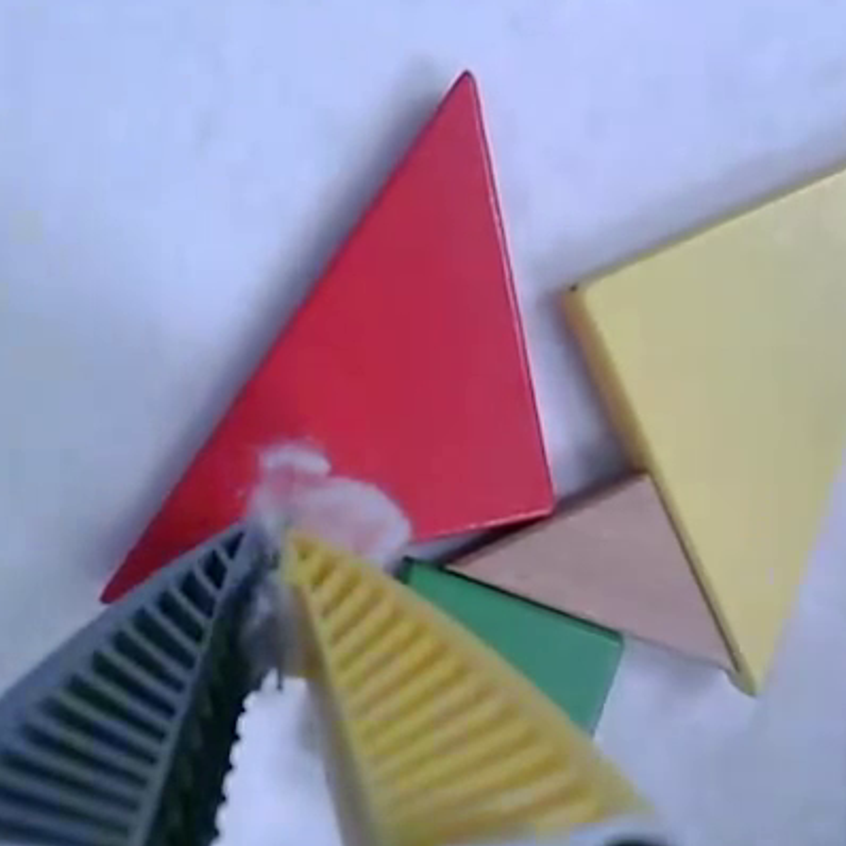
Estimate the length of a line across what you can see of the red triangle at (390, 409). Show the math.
Physical size ~ 4.6 cm
Edge pixels: (281, 333), (541, 514)
Size in pixels = sqrt((541 - 281)**2 + (514 - 333)**2) = 317 px
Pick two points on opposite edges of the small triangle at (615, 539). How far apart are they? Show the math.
Physical size ~ 2.2 cm
Edge pixels: (588, 619), (638, 476)
Size in pixels = sqrt((638 - 588)**2 + (619 - 476)**2) = 151 px
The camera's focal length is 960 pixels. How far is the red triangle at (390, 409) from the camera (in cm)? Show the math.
Depth = focal length * physical size / size in pixels = 960 * 4.6 / 317 = 13.9 cm
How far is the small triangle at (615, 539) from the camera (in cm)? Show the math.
Depth = focal length * physical size / size in pixels = 960 * 2.2 / 151 = 14.0 cm
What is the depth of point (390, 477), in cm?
13.9
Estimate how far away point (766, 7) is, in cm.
15.5
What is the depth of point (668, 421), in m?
0.142
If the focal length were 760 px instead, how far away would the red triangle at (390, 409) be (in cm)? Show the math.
Depth = focal length * physical size / size in pixels = 760 * 4.6 / 317 = 11.0 cm
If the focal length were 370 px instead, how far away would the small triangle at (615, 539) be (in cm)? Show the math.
Depth = focal length * physical size / size in pixels = 370 * 2.2 / 151 = 5.4 cm
